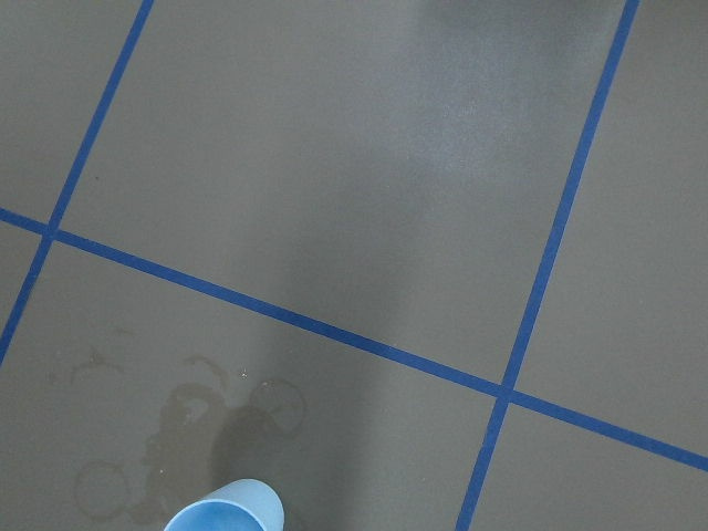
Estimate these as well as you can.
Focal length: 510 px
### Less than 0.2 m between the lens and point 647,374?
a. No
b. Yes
a

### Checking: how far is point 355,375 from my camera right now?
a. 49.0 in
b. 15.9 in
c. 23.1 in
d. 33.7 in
b

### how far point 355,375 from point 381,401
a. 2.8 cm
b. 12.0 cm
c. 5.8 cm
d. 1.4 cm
a

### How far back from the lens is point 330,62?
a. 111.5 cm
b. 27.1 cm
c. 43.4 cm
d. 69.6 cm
c

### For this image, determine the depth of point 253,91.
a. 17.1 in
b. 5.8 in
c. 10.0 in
a

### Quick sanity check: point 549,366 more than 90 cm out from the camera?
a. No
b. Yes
a

